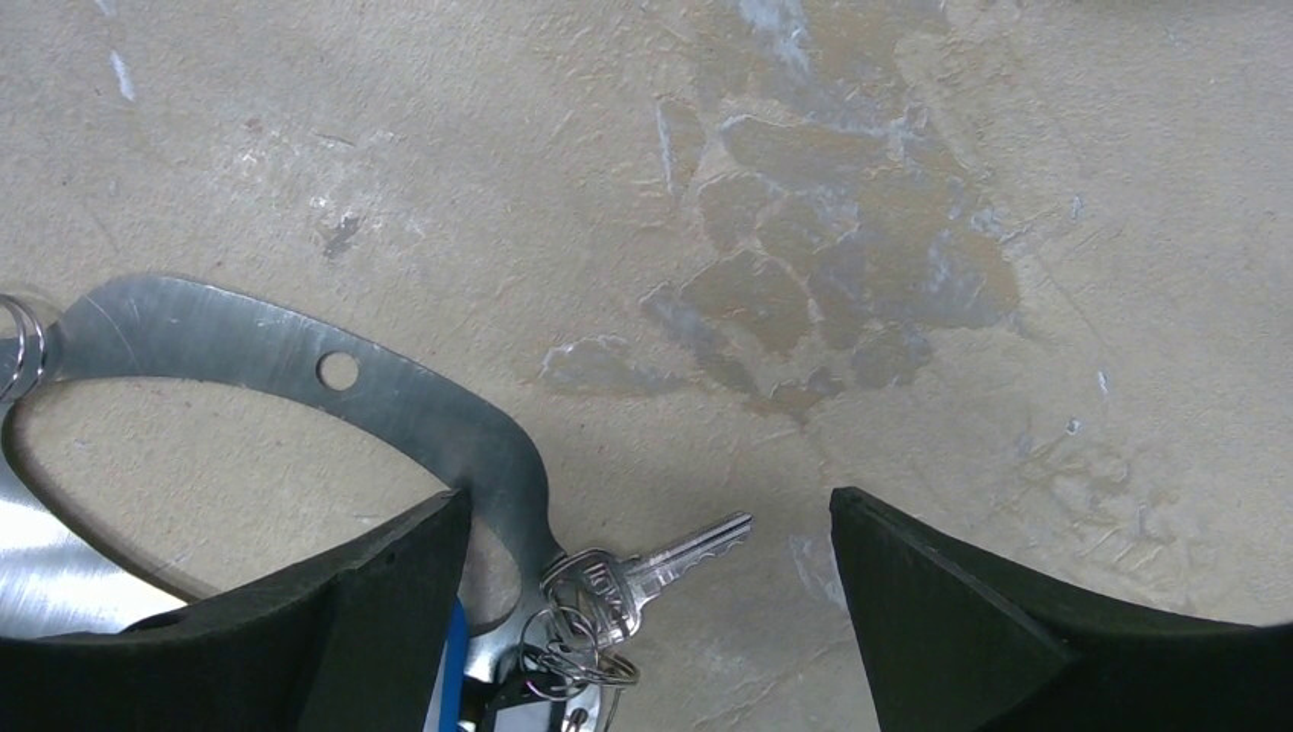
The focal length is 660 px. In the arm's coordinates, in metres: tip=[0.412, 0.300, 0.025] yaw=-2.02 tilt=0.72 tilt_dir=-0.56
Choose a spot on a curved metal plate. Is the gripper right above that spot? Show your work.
Curved metal plate: at (154, 327)
Where the gripper would land: (646, 480)
Error right in the image ≈ -0.108 m
Error up in the image ≈ 0.037 m
Image right, in the arm's axes = (cos(yaw), sin(yaw)) = (cos(-2.02), sin(-2.02)) = (-0.434, -0.901)
Image up, in the arm's axes = (-sin(yaw), cos(yaw)) = (0.901, -0.434)
Move = error right × image right + error up × image up = -0.108 × (-0.434, -0.901) + 0.037 × (0.901, -0.434) = (0.080, 0.081) m
Goal = tip + move = (0.412, 0.300) + (0.080, 0.081) = (0.492, 0.381) m
Distance to move = √(0.080² + 0.081²) = 0.114 m
Lined up (within 0.02 m)? 0.114 ≥ 0.02, so no
